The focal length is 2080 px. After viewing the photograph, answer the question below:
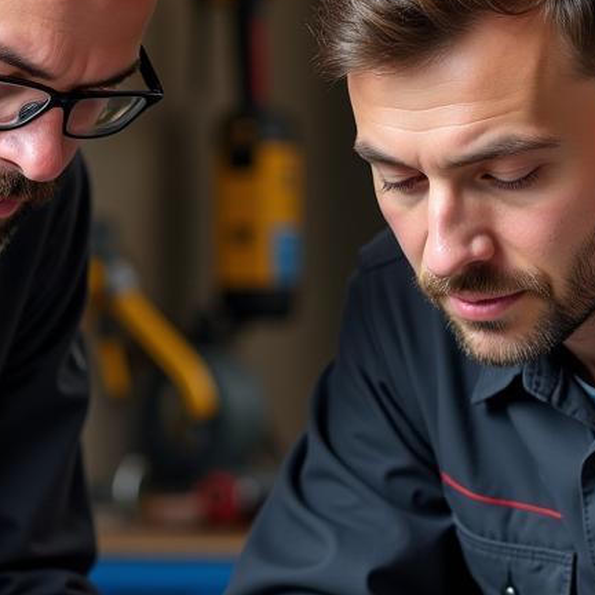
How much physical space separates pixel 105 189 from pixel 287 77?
862 mm

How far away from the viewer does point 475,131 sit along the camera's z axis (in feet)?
4.68

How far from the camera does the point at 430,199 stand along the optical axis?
4.77 ft

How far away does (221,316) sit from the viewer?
14.3 ft

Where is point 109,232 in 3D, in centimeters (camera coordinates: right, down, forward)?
(-35, -12, 392)

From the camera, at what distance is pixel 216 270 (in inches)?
172

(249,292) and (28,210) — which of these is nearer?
(28,210)

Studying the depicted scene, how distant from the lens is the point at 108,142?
4038 millimetres

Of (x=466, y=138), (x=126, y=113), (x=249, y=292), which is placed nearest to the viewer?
(x=466, y=138)

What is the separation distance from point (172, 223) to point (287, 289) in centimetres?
28

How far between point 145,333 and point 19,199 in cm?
224

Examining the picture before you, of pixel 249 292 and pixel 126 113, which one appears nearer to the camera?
pixel 126 113

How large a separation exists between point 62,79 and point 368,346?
372 mm

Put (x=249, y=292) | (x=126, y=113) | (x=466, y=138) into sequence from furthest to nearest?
(x=249, y=292)
(x=126, y=113)
(x=466, y=138)

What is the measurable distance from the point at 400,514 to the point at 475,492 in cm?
7

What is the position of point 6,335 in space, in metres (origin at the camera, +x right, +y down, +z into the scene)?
(-0.26, 0.03, 1.83)

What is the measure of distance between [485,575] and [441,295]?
0.98ft

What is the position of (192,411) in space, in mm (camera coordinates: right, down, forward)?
(-194, 209, 3835)

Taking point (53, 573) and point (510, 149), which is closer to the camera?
point (510, 149)

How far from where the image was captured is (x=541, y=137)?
1.44 metres

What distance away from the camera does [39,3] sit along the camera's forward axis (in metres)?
1.52

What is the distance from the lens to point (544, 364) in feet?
5.34

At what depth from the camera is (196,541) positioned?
3318mm
